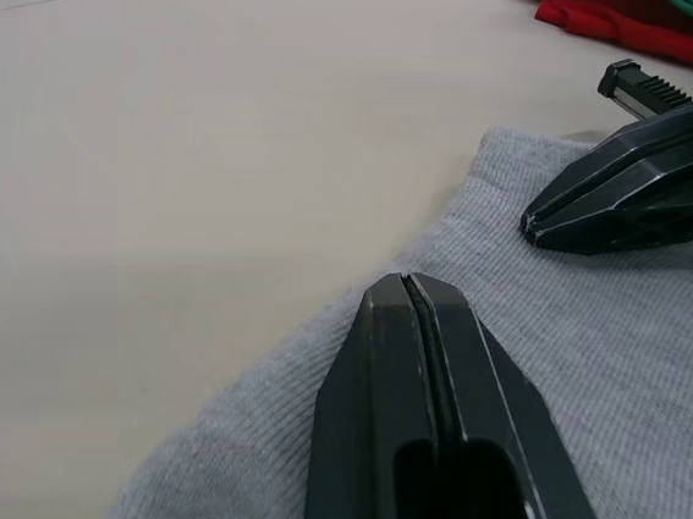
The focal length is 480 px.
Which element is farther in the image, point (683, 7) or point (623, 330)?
point (683, 7)

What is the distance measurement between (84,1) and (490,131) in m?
0.179

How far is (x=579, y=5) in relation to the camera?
10.45 inches

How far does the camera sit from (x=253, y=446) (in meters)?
0.075

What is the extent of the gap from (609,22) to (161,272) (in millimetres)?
267

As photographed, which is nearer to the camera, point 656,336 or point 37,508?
point 37,508

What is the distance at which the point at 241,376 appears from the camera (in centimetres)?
8.7

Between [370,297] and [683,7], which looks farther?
[683,7]

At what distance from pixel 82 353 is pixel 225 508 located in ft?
0.151

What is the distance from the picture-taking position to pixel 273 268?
113mm

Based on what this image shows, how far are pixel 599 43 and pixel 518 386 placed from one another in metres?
0.240

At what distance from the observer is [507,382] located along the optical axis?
0.064 metres

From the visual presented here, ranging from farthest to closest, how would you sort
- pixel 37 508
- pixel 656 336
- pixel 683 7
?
1. pixel 683 7
2. pixel 656 336
3. pixel 37 508

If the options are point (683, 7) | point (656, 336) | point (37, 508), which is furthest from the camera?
point (683, 7)

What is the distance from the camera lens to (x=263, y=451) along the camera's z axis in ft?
0.245

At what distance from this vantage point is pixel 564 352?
0.097 m

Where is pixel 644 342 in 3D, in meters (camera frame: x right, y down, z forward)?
(0.064, 0.018, 0.101)

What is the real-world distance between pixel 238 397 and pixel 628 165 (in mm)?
109

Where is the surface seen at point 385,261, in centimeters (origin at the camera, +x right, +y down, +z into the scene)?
(0.9, 0.0, 11.4)

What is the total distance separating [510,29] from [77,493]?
252mm

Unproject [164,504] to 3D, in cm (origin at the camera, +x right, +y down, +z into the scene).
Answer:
(-2.6, 3.5, 6.9)

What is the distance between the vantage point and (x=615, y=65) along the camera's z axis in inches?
6.71

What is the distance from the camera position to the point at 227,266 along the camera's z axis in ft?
0.371
